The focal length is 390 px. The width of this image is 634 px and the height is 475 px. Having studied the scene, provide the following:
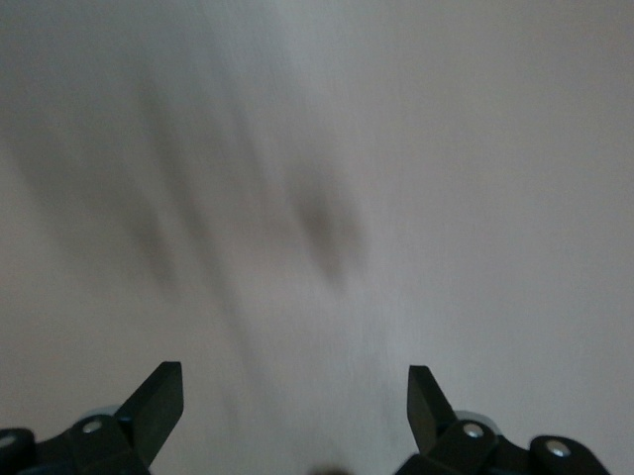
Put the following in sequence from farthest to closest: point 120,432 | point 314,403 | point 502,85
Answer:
point 314,403, point 502,85, point 120,432

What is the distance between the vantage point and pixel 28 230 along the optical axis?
0.201 meters

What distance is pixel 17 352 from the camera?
0.211m

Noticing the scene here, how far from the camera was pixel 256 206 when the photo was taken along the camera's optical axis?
0.209 m

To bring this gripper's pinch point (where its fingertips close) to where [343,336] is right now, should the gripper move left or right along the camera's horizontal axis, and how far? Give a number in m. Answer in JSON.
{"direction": "right", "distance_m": 0.024}

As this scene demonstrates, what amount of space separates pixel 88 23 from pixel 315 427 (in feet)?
0.828

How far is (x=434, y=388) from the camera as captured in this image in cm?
12.9

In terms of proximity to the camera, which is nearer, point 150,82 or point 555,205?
point 150,82

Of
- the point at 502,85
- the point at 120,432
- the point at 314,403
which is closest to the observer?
the point at 120,432

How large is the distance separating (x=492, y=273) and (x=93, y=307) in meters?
0.229

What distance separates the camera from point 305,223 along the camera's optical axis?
8.38 inches

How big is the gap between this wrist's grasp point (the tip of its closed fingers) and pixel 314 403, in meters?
0.077

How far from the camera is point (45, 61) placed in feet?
0.618

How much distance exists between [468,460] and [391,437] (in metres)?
0.167

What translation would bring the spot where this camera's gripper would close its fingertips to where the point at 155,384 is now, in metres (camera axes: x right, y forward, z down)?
(-0.046, -0.034, -0.014)

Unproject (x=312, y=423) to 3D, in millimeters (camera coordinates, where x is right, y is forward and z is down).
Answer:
(-5, 234, 111)

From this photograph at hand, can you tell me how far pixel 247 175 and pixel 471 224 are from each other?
130 mm

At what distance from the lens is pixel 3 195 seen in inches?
7.76

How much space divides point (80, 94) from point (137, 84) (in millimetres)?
29

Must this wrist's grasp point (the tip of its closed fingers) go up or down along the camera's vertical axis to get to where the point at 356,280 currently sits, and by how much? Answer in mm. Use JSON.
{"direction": "up", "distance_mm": 40}

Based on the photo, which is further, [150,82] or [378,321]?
[378,321]

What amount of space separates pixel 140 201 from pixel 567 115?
0.789 ft

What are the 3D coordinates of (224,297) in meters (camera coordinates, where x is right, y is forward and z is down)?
(-0.054, 0.216, 0.031)

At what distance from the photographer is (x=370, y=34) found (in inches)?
7.84

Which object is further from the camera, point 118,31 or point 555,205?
point 555,205

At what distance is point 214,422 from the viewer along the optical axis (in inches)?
9.00

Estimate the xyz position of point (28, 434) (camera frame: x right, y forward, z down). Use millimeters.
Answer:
(-76, 100, 51)
